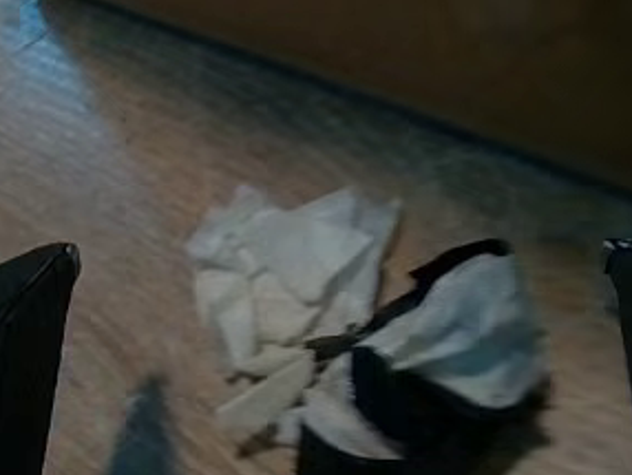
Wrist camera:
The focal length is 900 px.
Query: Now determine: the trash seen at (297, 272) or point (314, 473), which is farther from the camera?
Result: The trash seen at (297, 272).
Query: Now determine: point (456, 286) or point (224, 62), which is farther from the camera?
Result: Point (224, 62).
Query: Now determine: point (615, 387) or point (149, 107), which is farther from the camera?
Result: Point (149, 107).
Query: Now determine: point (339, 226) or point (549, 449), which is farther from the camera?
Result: Point (339, 226).
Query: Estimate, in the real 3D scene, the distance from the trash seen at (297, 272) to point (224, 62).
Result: 63 mm.
